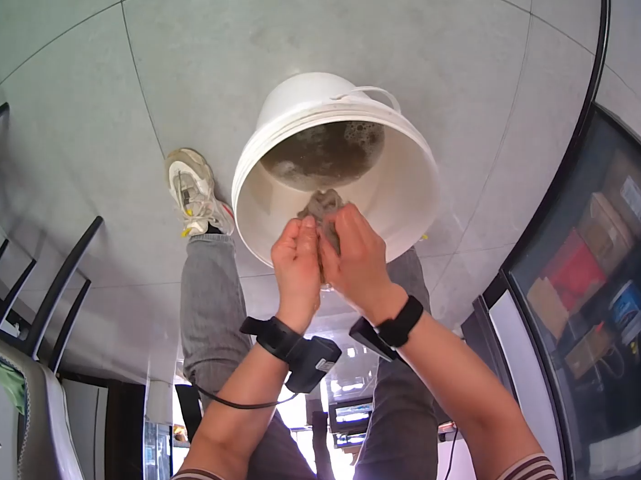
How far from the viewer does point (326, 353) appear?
27.2 cm

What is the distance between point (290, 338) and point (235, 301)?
8.06 inches

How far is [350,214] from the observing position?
300 millimetres

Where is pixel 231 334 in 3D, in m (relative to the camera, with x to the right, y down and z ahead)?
(-0.136, 0.147, 0.400)

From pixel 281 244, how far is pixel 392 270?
13.49 inches

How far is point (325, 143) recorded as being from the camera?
467mm

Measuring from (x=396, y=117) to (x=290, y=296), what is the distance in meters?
0.224

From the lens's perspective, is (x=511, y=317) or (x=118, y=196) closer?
(x=118, y=196)

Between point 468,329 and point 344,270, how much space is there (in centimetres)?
138.5

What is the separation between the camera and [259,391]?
0.892 feet

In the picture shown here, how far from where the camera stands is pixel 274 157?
1.551 ft

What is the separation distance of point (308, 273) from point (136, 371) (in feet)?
7.832

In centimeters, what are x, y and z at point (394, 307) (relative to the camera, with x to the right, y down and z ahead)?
(8.3, 7.4, 29.7)

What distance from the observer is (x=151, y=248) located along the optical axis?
0.659m

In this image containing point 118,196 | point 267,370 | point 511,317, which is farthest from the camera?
point 511,317

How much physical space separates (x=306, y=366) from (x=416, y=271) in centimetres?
37.9

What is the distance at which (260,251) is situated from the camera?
0.368 m

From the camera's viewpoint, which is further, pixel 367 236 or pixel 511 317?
pixel 511 317

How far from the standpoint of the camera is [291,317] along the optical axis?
0.293 m

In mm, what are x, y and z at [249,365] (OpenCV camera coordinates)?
(-79, 142, 284)

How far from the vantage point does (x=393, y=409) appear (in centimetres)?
39.4

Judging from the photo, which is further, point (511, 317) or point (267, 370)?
point (511, 317)

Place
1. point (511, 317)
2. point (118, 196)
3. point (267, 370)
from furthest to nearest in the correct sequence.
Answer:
point (511, 317) → point (118, 196) → point (267, 370)
